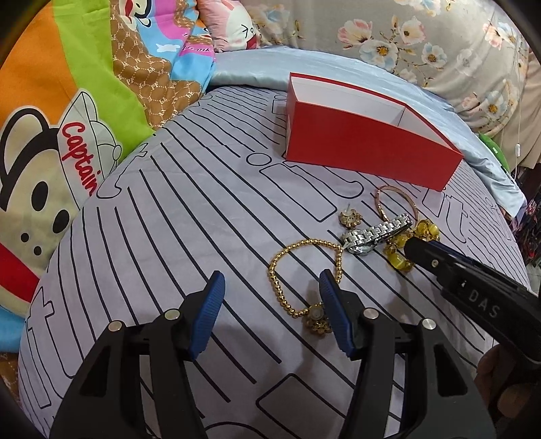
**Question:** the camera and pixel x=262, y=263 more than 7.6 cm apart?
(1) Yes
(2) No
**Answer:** 1

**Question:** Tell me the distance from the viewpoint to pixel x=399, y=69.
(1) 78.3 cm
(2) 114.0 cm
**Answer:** 1

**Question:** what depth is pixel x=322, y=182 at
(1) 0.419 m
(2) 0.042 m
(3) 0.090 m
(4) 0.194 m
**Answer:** 4

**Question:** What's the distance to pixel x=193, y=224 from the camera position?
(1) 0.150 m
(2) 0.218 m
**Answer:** 1

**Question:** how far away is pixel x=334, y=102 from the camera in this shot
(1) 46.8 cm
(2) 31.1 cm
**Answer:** 2

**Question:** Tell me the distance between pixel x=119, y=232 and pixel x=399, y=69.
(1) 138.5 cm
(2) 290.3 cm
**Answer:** 1

